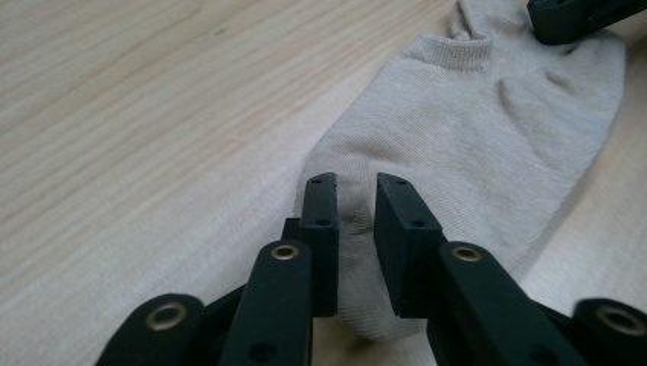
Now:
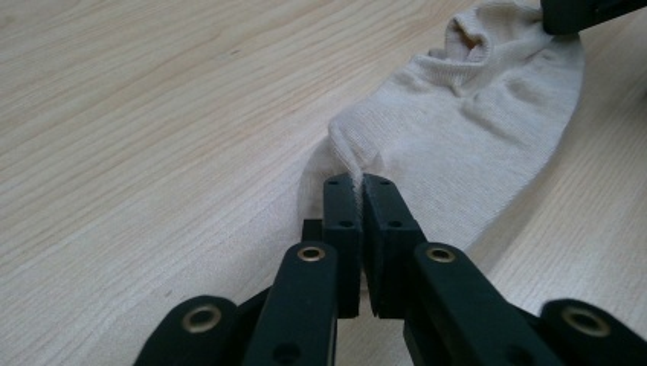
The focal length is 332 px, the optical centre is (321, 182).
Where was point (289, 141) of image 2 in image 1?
[297, 149]
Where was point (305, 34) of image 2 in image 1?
[309, 3]
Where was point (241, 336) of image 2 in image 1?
on the gripper
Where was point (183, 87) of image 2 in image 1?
[156, 82]
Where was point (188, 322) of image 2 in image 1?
on the gripper
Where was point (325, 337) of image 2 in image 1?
on the gripper
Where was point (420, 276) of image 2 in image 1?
on the gripper
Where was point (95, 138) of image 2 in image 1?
[41, 158]
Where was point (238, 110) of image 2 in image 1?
[228, 110]
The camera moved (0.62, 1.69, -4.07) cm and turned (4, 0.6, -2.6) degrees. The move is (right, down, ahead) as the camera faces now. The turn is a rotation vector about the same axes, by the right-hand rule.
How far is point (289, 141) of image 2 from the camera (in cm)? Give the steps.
Match in image 1: (297, 149)
Lens distortion: small
Without the rotation = (297, 149) rotated by (-4, -0.6, 2.6) degrees = (295, 171)
Disparity in y = 171 - 141 = 30 px
Pixels from centre = 171 - 182 = -11 px
Depth = (focal length * move down - pixels from centre * move ahead) / disparity = (332 * 1.69 - (-11) * (-4.07)) / 30 = (561.08 - 44.77) / 30 = 516.31 / 30 = 17.2 cm
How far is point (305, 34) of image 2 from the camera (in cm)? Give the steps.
Match in image 1: (309, 3)
Lens distortion: small
Without the rotation = (309, 3) rotated by (-4, -0.6, 2.6) degrees = (313, 31)
Disparity in x = 313 - 305 = 8 px, too small to triangulate
Depth: about 21.5 cm
